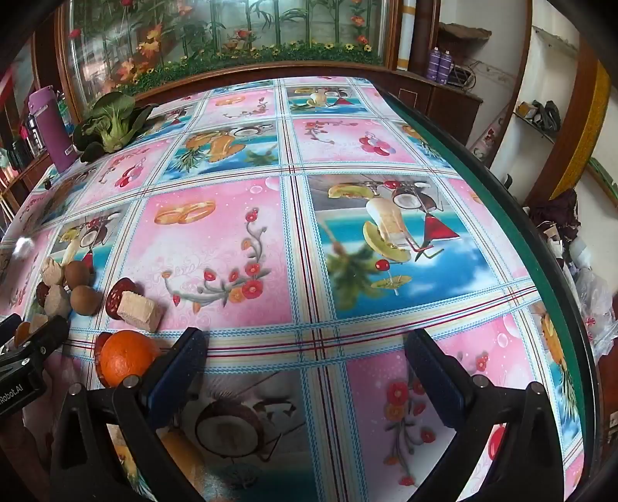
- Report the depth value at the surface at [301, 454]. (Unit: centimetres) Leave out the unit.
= 7.9
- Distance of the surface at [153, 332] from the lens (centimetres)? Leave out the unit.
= 10.7
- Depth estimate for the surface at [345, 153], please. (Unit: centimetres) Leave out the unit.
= 21.9
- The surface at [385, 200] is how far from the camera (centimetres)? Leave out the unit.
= 17.6
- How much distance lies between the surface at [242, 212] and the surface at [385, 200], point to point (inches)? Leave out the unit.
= 4.3
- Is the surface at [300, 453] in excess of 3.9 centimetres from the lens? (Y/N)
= Y
